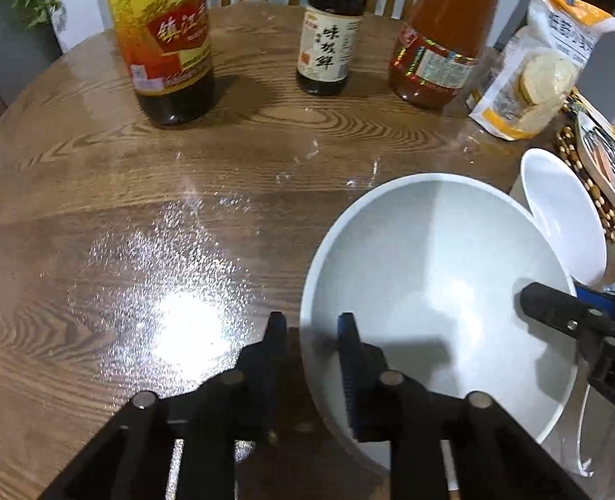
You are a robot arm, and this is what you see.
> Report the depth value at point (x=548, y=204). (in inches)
Estimated at 7.6 inches.
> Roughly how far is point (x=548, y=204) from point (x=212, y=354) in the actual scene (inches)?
Best guess: 11.2 inches.
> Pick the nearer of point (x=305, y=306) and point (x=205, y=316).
Point (x=305, y=306), it seems.
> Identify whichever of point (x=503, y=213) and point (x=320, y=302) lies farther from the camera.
Point (x=503, y=213) lies farther out.
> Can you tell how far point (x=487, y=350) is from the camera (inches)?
Roughly 5.6 inches.
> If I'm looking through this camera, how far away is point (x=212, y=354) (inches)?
Roughly 5.5 inches.
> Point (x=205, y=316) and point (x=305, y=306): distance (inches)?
Approximately 2.7 inches.
